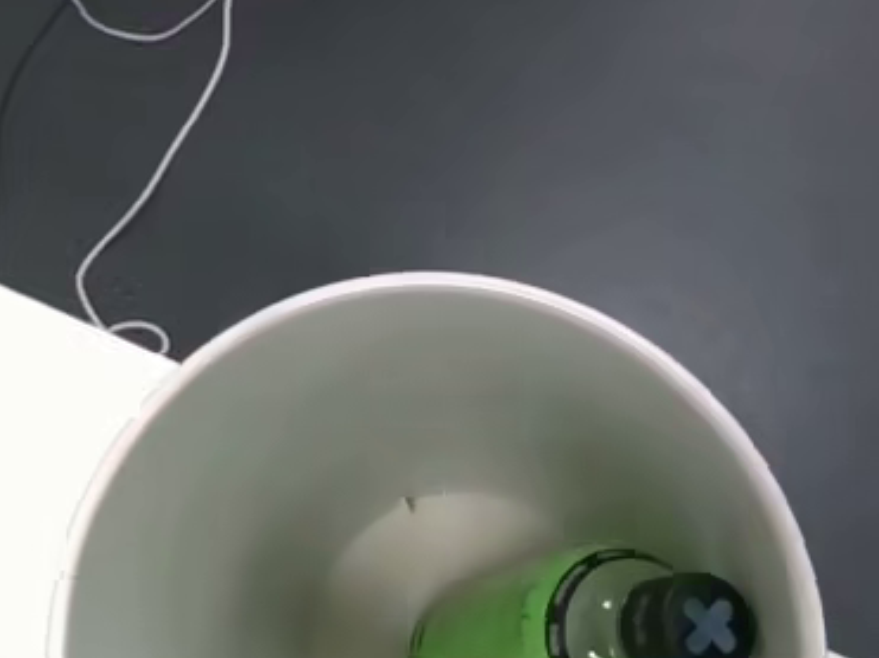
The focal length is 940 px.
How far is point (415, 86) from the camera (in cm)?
136.9
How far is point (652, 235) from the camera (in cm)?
123.8
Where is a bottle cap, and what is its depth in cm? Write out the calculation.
Location: (664, 630)
Opposite edges: (621, 636), (755, 617)
Size in the image = √((755 - 621)² + (636 - 617)²) = 135 px
True size ≈ 3.6 cm
Distance = focal length × true size / size in the image = 940 × 3.6 / 135 = 25.1 cm
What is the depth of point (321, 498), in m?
0.418
